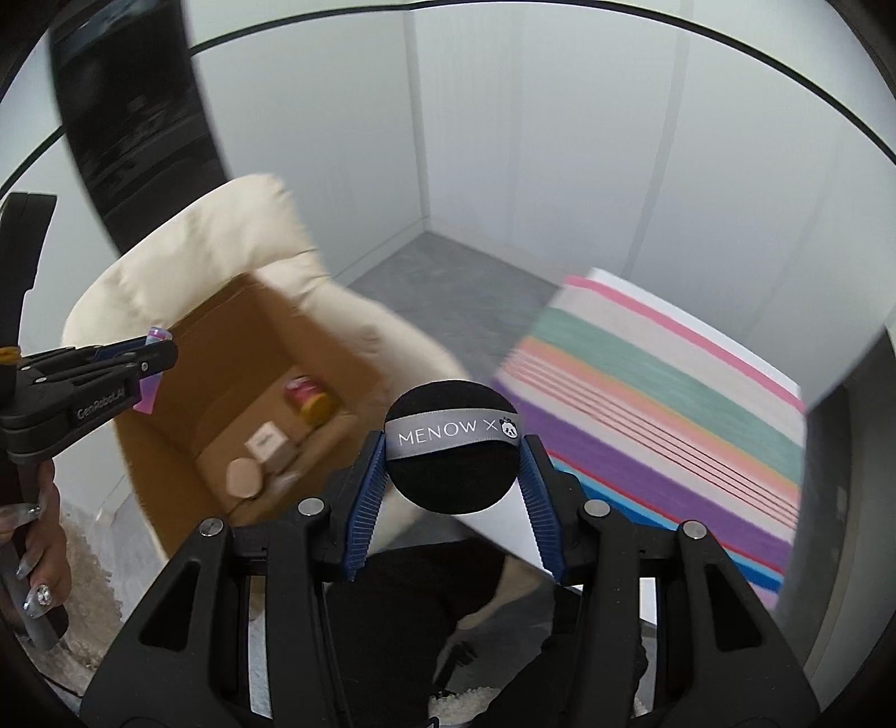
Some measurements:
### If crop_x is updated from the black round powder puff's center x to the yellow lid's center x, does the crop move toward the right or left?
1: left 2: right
1

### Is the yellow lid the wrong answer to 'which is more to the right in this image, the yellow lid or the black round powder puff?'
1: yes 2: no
1

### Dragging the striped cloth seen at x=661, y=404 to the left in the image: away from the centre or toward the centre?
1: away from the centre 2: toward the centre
2

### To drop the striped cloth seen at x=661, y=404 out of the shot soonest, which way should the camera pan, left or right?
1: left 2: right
1

